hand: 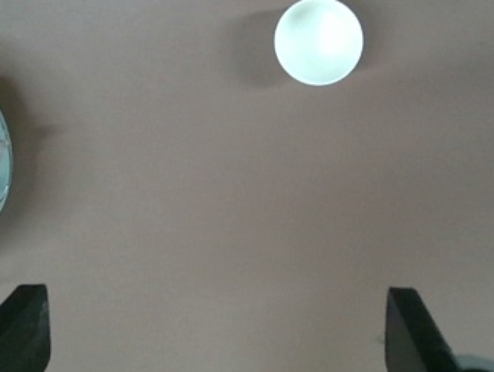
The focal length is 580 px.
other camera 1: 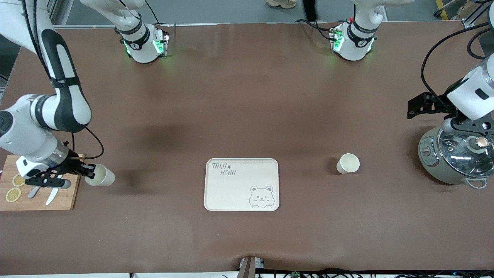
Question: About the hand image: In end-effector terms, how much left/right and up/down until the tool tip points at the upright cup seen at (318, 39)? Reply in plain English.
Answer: 6.9cm to the right and 8.7cm up to line up with the upright cup seen at (318, 39).

